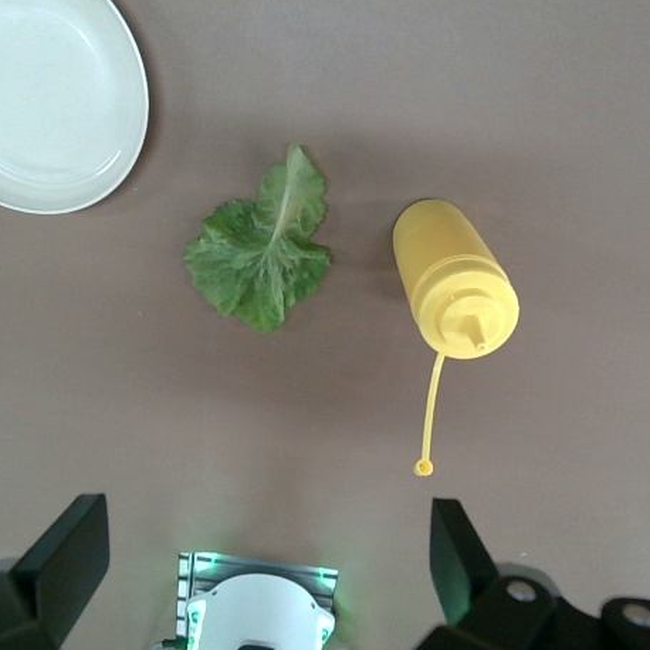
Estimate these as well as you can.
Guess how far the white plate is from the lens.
430 mm.
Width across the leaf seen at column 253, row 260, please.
141 mm.
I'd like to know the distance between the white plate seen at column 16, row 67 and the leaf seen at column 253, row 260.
241 mm.
